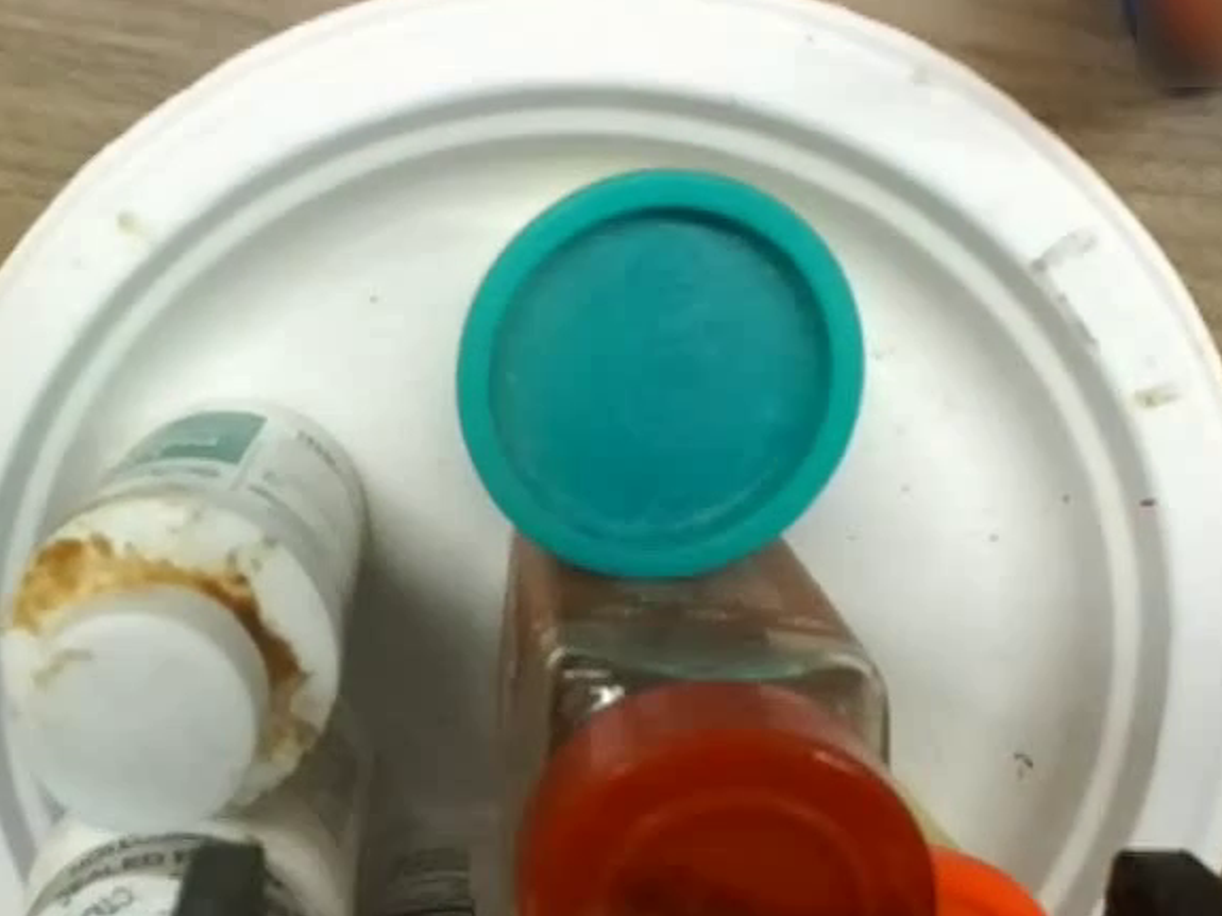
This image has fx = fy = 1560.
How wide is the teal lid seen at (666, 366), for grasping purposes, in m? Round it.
0.05
